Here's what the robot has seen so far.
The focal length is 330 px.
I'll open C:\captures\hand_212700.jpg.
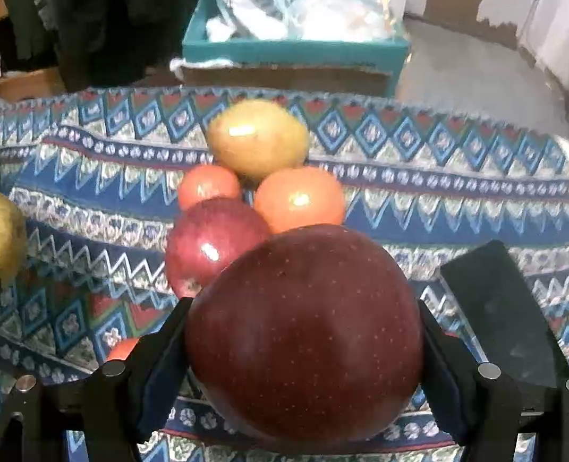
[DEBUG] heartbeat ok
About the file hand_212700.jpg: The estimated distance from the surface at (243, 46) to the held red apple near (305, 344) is 46.0 cm.
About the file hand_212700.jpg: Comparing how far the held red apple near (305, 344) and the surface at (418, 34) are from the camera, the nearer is the held red apple near (305, 344).
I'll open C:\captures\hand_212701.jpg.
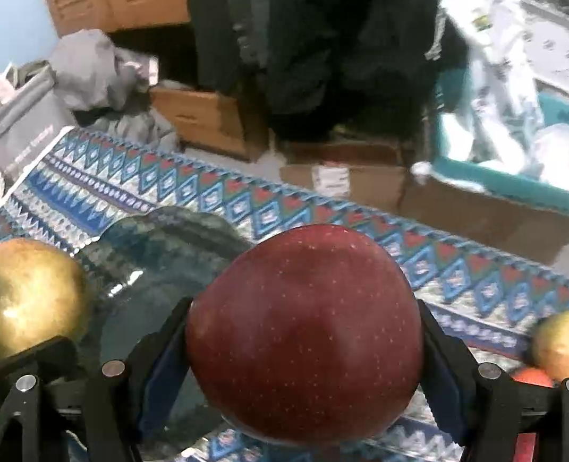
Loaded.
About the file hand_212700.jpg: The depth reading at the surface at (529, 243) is 24.0 cm.
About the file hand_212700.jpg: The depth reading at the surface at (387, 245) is 25.1 cm.
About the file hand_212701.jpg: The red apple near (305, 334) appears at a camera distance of 7.6 cm.
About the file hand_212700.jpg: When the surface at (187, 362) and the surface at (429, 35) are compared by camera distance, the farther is the surface at (429, 35).
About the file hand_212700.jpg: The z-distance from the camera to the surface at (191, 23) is 44.5 cm.
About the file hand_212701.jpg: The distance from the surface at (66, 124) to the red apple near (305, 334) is 66.0 cm.
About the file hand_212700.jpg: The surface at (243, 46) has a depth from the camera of 42.3 cm.
